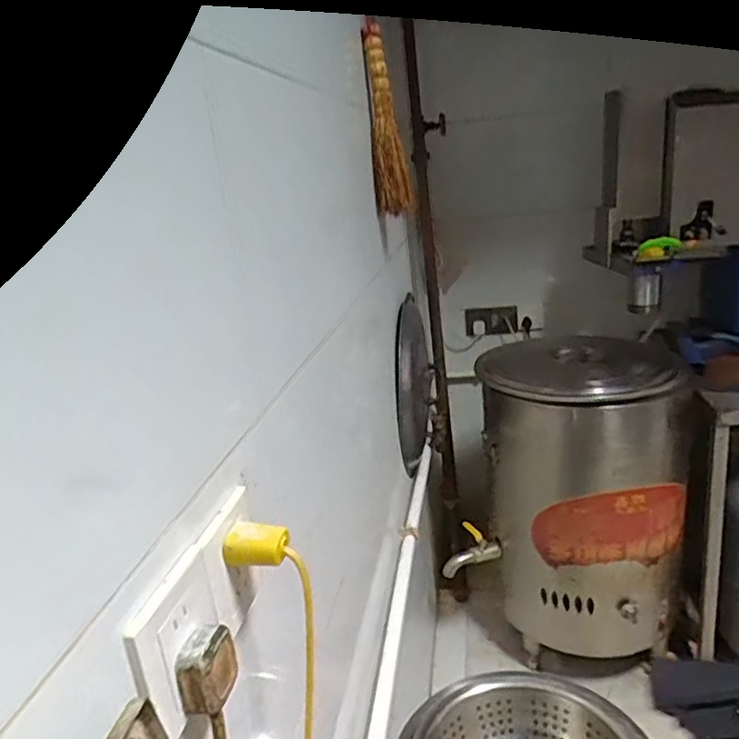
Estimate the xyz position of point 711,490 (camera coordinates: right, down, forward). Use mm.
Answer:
(803, 285, 1470)

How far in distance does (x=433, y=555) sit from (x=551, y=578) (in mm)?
428

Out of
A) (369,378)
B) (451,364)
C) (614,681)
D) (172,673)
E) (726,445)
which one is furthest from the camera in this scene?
(451,364)

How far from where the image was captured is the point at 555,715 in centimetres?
98.0

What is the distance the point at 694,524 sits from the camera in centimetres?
148.9

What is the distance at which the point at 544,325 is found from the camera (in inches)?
89.30

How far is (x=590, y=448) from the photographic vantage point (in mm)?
1435

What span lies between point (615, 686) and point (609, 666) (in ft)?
0.282

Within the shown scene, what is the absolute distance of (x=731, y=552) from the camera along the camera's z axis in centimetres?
147.3

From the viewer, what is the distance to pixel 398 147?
4.022 feet

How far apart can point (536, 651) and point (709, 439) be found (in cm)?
75.1

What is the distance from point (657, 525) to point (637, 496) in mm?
89

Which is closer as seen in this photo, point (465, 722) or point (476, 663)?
point (465, 722)

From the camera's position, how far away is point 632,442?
1.412m

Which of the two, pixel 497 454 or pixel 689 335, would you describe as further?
pixel 689 335

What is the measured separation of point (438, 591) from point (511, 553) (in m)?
0.446

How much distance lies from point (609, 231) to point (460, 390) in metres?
0.721

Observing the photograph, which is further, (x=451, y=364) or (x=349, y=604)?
(x=451, y=364)

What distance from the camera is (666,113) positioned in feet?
5.103

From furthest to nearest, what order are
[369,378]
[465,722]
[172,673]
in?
1. [369,378]
2. [465,722]
3. [172,673]

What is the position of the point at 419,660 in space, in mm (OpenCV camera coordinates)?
(138, 799, 1720)

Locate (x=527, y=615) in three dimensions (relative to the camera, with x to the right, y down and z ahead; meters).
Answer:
(0.404, 0.630, 1.606)

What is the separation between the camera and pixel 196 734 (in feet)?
1.331
